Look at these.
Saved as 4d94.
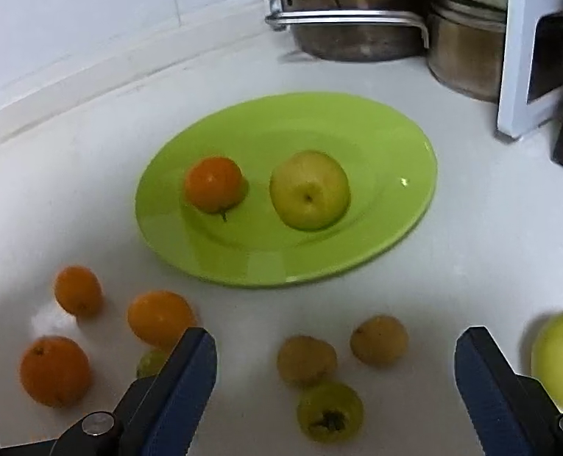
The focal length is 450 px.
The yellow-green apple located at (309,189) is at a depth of 27.1 cm.
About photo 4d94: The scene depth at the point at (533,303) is 22.9 cm.
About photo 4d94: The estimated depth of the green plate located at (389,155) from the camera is 33.3 cm.
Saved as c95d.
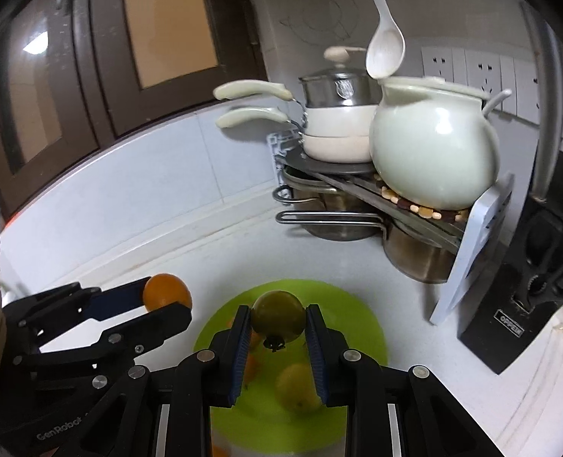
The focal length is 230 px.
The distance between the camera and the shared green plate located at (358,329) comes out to 23.8 cm.
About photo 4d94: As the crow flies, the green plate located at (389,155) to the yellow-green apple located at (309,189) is 9.4 cm.
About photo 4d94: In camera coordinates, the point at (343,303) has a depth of 25.6 cm.
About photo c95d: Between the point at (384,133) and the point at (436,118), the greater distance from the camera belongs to the point at (384,133).
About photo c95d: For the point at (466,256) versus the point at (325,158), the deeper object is the point at (325,158).
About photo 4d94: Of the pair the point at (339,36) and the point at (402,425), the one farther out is the point at (339,36).
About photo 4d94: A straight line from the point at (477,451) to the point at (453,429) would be 1.7 cm long.
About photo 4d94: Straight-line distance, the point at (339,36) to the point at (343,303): 33.4 cm.
